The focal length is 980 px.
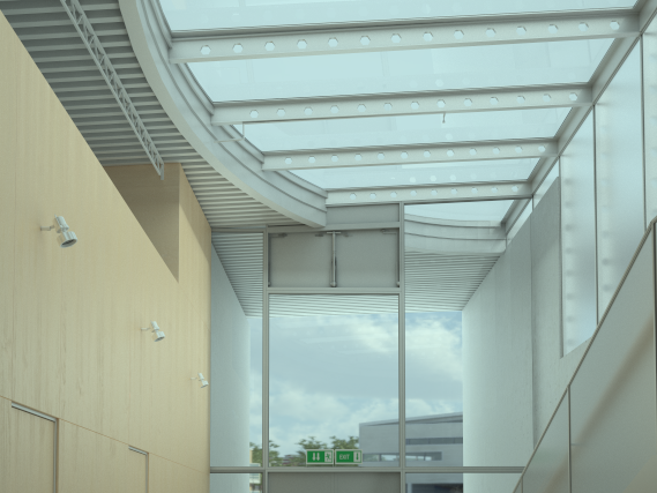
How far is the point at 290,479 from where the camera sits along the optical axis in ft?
45.5

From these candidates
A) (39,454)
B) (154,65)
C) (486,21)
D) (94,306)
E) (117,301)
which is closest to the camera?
(39,454)

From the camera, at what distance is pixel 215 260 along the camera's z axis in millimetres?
14711

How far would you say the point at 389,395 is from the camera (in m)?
14.1

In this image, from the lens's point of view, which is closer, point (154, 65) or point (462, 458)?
point (154, 65)

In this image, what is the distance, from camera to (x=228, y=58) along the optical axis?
9957 millimetres

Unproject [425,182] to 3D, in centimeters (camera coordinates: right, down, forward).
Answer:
(142, -88, 1486)

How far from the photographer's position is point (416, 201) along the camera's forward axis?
14.9 m

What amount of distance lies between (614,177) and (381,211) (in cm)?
483

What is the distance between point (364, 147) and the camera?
43.4 ft

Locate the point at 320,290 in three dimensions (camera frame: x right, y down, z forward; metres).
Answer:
(-0.12, 0.65, 14.55)

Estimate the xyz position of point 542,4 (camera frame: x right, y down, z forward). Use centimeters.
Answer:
(200, -219, 980)

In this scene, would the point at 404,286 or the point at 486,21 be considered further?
the point at 404,286

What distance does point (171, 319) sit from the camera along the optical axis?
10937mm

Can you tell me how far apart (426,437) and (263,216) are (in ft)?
12.8

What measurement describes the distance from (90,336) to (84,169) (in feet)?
3.90

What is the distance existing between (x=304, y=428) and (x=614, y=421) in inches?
381

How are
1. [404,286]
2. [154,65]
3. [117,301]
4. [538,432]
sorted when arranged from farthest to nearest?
1. [404,286]
2. [538,432]
3. [154,65]
4. [117,301]

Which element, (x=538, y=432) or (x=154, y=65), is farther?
(x=538, y=432)

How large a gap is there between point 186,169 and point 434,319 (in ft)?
14.3

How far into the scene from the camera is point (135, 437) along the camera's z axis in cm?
873

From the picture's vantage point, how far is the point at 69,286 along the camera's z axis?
22.3 ft

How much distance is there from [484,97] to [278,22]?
2.89m
